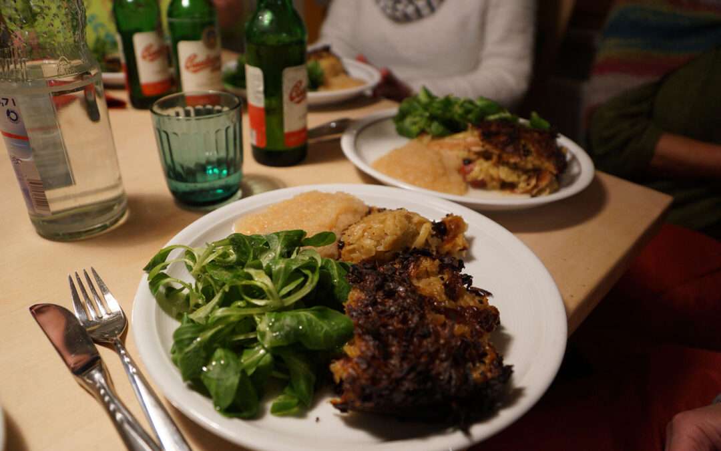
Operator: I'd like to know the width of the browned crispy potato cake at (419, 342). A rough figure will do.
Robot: 100 mm
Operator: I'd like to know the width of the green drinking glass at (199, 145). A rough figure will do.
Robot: 68 mm
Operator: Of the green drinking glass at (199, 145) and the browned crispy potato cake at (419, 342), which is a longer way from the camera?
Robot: the green drinking glass
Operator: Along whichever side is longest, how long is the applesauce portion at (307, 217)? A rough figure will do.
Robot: 97 mm
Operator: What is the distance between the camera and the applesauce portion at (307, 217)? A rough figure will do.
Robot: 446 mm
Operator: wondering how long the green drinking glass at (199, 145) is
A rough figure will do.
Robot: 95 mm
